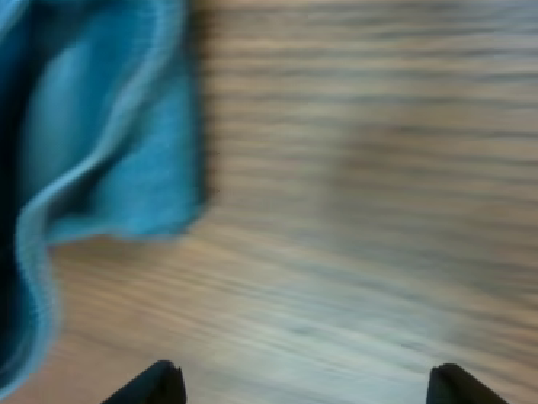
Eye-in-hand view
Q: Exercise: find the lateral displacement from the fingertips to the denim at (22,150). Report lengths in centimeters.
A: 12.4 cm left, approximately.
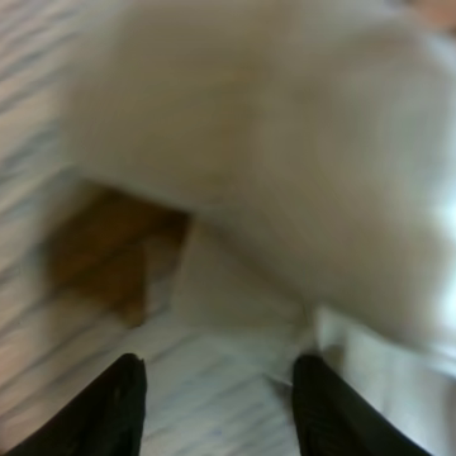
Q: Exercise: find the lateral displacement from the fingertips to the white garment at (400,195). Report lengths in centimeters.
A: 2.7 cm right, approximately.
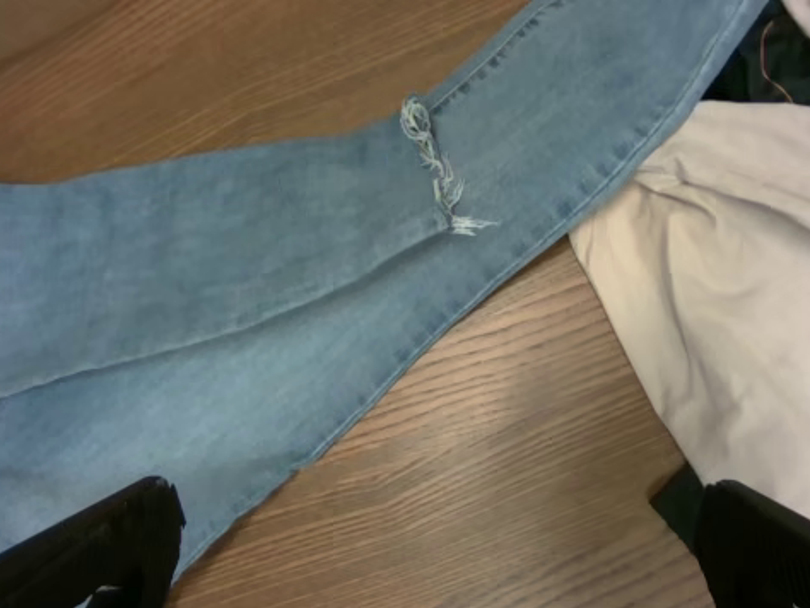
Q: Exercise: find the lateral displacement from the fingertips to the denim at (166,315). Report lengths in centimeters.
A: 20.5 cm left, approximately.
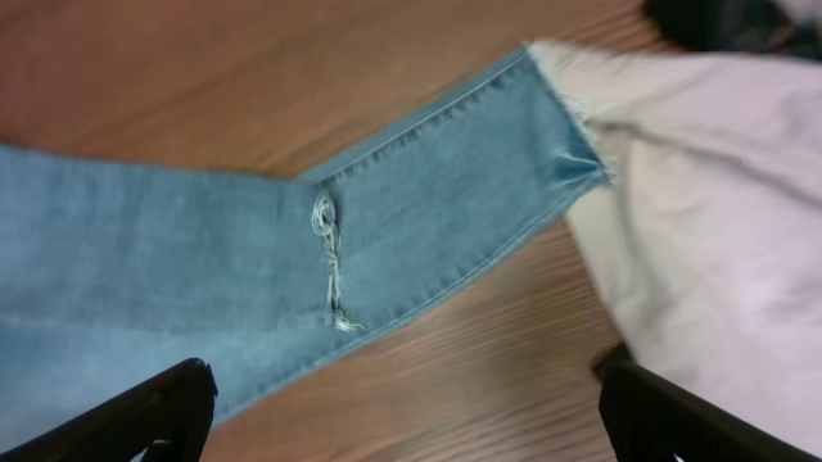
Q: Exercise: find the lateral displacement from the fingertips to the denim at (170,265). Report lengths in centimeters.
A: 23.7 cm left, approximately.
